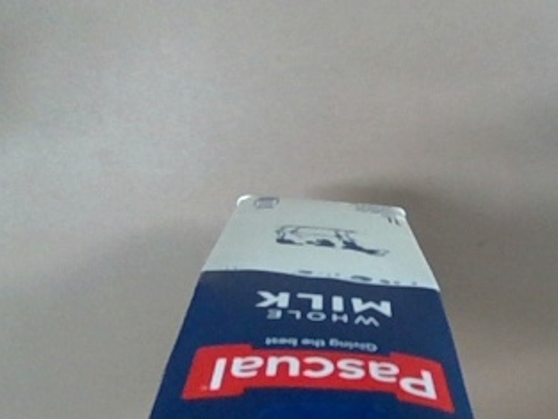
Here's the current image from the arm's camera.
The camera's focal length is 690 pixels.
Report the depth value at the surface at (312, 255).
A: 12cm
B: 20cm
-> B
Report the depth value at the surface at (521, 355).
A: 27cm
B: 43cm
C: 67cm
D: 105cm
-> B
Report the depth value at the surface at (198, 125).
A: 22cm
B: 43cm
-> B
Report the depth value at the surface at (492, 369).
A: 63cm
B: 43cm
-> B
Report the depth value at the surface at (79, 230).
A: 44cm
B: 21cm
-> A
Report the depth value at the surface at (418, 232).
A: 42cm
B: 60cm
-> A
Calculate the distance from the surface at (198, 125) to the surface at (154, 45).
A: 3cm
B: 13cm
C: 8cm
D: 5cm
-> D
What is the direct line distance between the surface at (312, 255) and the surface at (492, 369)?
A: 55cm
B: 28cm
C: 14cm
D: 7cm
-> B
